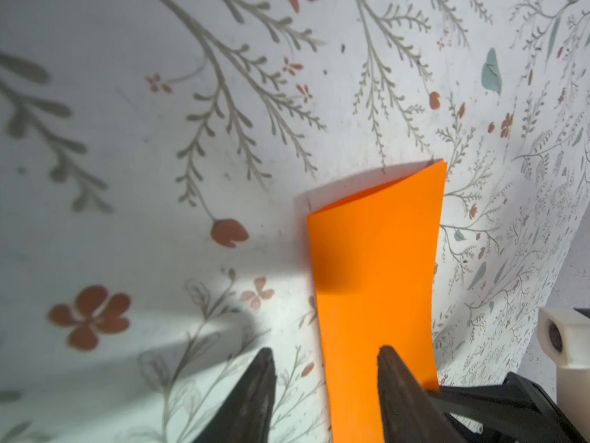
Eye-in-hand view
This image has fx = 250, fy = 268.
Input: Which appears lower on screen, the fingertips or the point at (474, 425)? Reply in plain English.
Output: The point at (474, 425) is lower in the camera image.
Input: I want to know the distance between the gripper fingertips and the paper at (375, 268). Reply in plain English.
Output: The fingertips are 5.0 centimeters from the paper at (375, 268).
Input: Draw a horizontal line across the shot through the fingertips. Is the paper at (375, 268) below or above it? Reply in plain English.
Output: In the shot, the paper at (375, 268) is above the fingertips.
